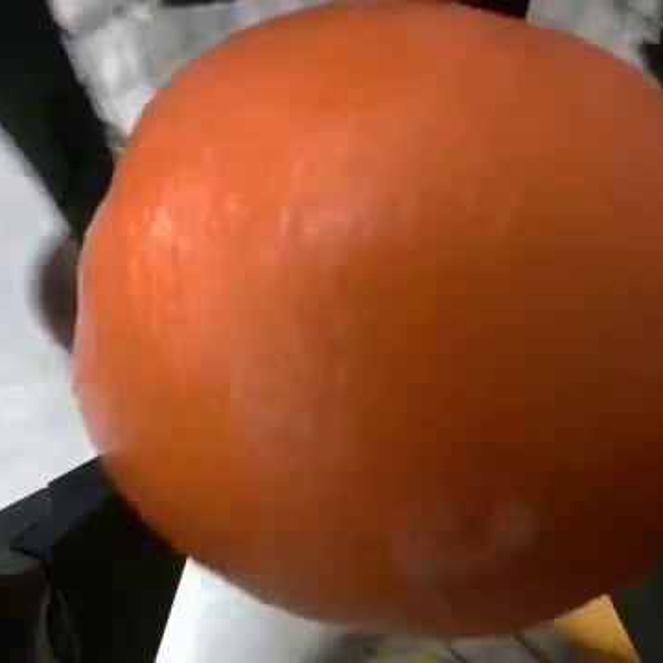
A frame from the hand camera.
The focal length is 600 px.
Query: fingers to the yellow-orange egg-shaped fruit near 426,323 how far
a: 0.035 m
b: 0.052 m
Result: b
